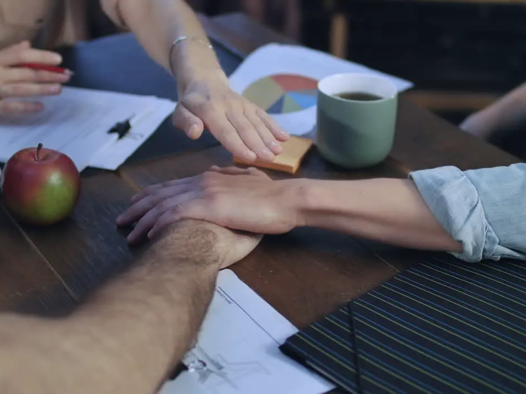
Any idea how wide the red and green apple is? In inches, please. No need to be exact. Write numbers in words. Three inches
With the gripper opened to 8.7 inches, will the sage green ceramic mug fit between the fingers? Yes
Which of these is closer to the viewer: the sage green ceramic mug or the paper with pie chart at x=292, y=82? The sage green ceramic mug
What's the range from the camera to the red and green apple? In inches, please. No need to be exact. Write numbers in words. Thirty-nine inches
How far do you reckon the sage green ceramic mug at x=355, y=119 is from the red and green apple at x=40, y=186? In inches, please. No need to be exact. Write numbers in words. Thirteen inches
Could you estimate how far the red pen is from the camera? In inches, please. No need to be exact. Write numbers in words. Forty-seven inches
